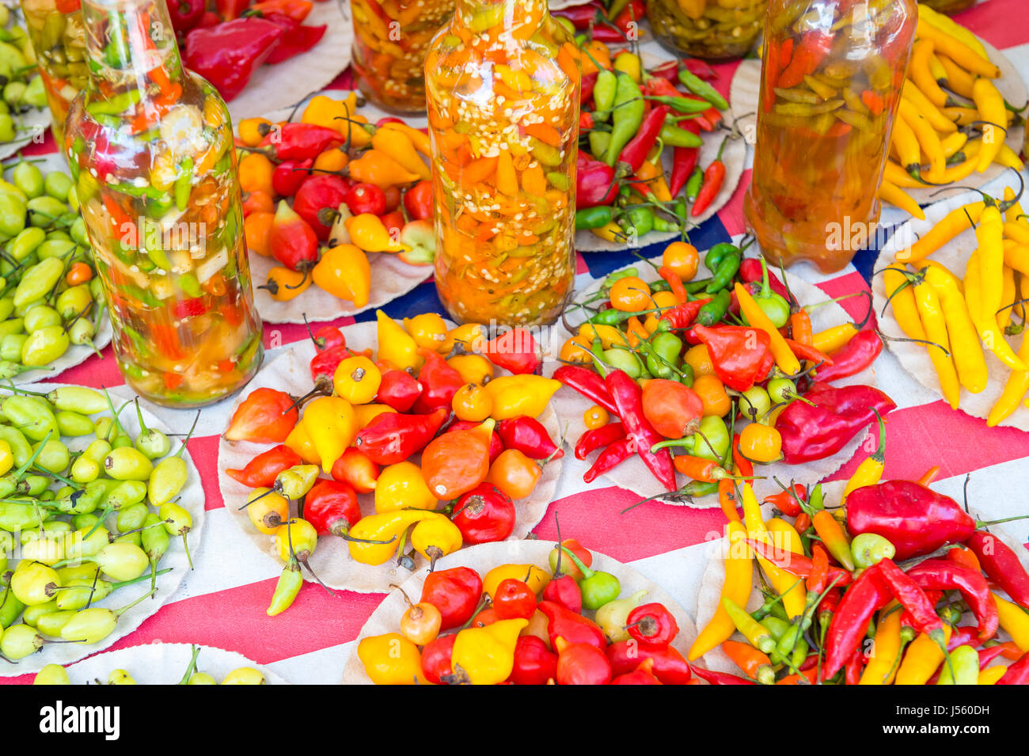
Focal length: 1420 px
In the real world, how wide is the yellow chili pepper seen at <729, 590>? Answer in centimetres. Reply in plain English.
Around 1.4 cm across.
More than 5.3 cm wide: is that true of the red chili pepper seen at <908, 516>? Return a boolean.
False
The red chili pepper seen at <908, 516>, length end to end? Answer in centimetres. Reply in plain English.
Best guess, 6.1 cm.
